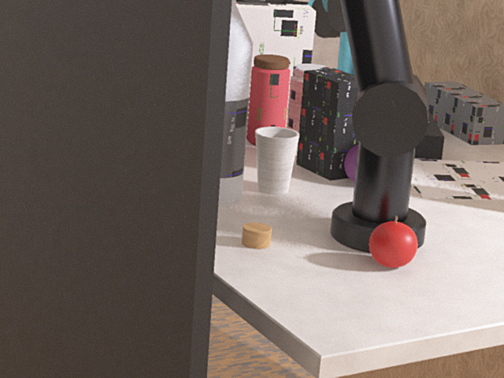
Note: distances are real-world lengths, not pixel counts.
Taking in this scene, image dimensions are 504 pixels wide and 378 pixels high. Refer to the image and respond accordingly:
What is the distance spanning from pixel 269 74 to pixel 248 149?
13.2cm

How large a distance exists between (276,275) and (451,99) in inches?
33.15

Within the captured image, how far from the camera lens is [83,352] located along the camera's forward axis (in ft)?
4.800

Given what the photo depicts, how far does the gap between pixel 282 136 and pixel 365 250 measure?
0.305 m

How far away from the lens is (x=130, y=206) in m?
1.299

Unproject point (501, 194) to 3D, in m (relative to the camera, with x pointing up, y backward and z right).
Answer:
(-0.009, -1.903, 0.392)

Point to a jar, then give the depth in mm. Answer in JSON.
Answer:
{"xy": [268, 94], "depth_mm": 2031}

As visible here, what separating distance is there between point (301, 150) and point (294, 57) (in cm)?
31.6

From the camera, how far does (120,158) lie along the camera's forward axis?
4.296 ft

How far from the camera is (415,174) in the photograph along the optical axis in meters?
1.976

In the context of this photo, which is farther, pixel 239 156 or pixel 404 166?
pixel 239 156

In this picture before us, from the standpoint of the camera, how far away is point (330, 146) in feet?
6.226

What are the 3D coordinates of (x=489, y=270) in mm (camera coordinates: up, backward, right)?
(-107, -1582, 311)

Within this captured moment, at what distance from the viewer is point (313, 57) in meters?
5.534

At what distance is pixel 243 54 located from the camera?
5.587ft

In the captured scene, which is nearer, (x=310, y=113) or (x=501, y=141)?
(x=310, y=113)

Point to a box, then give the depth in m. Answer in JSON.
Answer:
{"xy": [465, 113], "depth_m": 2.189}

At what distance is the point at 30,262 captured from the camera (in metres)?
1.610

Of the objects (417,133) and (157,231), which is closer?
(157,231)
